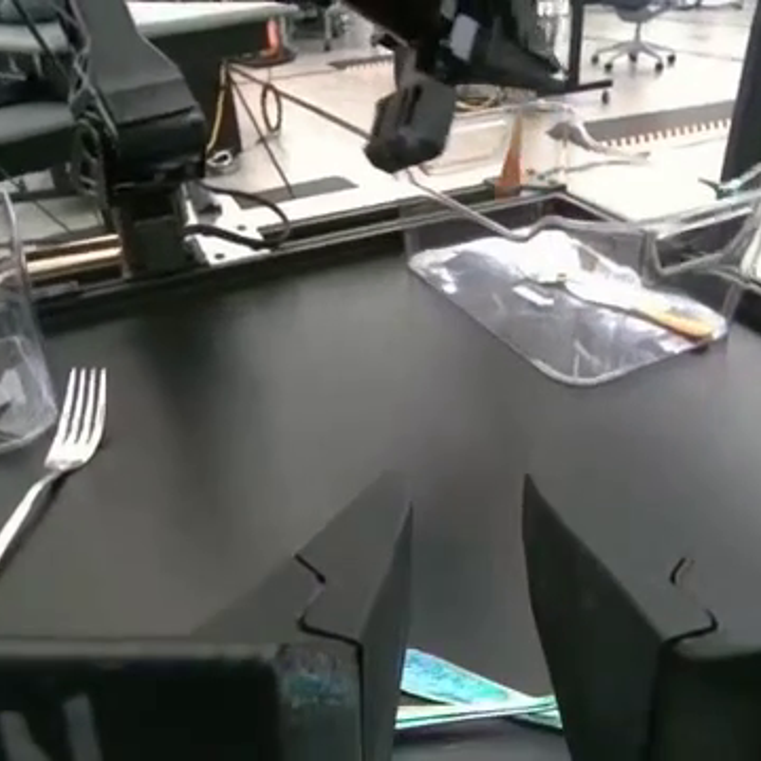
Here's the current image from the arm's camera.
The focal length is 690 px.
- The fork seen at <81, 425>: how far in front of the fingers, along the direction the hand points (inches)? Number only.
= 11.0
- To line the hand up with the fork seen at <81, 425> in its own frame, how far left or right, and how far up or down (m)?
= left: 0.203; down: 0.112
